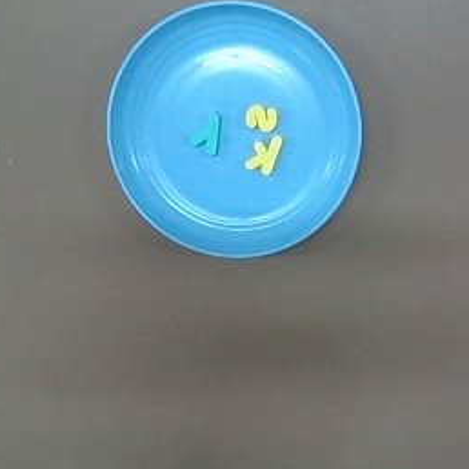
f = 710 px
width of the blue plate @ (x=233, y=119) in scene = 0.20 m
camera-to-blue plate @ (x=233, y=119) distance = 0.56 m
